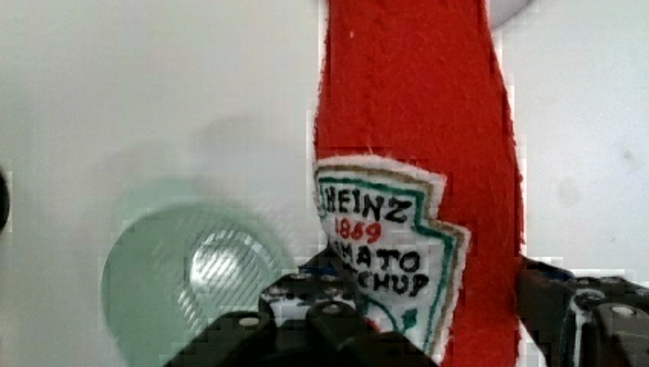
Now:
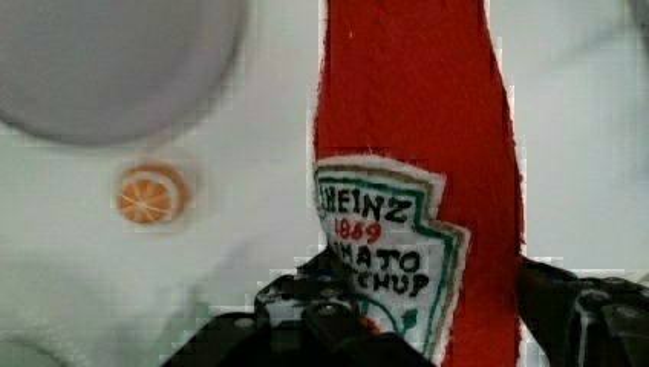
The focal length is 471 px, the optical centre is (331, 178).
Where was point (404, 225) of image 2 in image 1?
moved
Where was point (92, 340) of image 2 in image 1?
out of view
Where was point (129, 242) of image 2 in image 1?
out of view
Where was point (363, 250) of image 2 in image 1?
moved
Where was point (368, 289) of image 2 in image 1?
moved
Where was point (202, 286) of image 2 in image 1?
out of view
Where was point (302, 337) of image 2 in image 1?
on the gripper
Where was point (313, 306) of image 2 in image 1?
on the gripper
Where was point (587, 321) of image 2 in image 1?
on the gripper
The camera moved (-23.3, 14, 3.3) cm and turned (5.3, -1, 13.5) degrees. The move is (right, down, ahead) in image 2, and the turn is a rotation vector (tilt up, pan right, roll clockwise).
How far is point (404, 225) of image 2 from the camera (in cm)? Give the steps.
Same point in image 1: it moved, so can't triangulate
Estimated depth: about 13.5 cm
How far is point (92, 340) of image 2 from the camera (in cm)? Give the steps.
Same point in image 1: out of view, so can't triangulate
Estimated depth: about 34.3 cm
